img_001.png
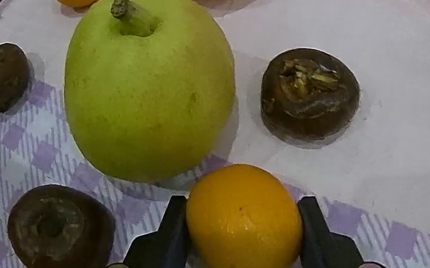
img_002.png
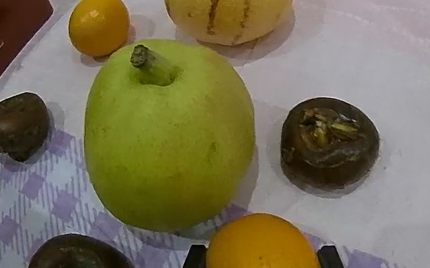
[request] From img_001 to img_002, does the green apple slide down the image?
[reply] Yes.
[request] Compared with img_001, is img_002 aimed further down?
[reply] No.
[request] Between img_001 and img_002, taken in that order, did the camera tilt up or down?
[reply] Up.
